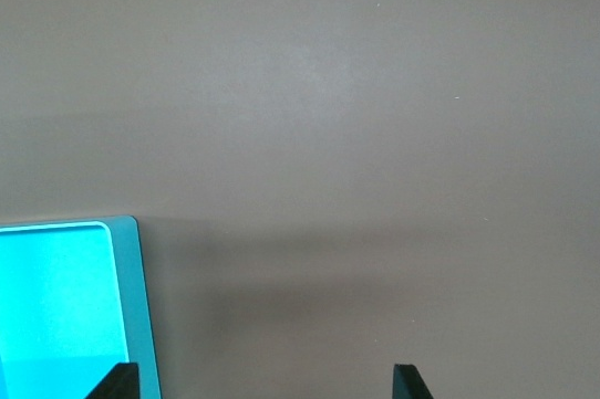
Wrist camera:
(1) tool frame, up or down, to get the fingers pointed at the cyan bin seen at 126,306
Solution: down
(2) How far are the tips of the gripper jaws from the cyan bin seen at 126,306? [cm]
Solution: 40.0 centimeters
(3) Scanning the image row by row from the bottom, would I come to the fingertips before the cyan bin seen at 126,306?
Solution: yes
